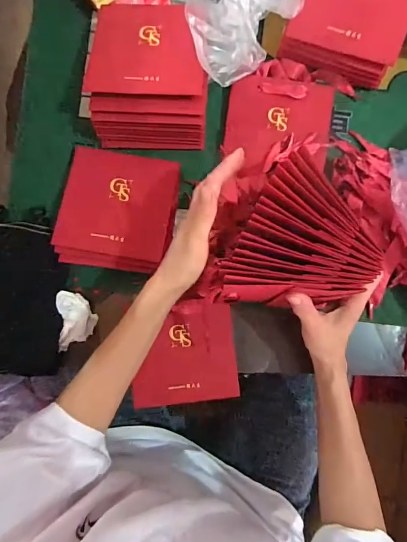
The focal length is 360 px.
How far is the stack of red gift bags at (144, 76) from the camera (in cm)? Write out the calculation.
Edge pixels: (144, 4), (145, 149)
True size ≈ 18.3 cm
Size in the image = √((145 − 144)² + (149 − 4)²) = 145 px
Depth = focal length × true size ÷ size in the image = 360 × 18.3 ÷ 145 = 45.4 cm
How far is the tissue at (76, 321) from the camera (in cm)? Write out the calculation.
Edge pixels: (64, 290), (64, 351)
True size ≈ 8.1 cm
Size in the image = 351 − 290 = 61 px
Depth = focal length × true size ÷ size in the image = 360 × 8.1 ÷ 61 = 47.8 cm
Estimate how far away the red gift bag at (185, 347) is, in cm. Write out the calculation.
Edge pixels: (187, 299), (187, 403)
True size ≈ 13.8 cm
Size in the image = 403 − 299 = 104 px
Depth = focal length × true size ÷ size in the image = 360 × 13.8 ÷ 104 = 47.8 cm
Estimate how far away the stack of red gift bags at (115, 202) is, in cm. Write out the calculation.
Edge pixels: (61, 202), (174, 220)
True size ≈ 15.3 cm
Size in the image = √((174 − 61)² + (220 − 202)²) = 114 px
Depth = focal length × true size ÷ size in the image = 360 × 15.3 ÷ 114 = 48.3 cm
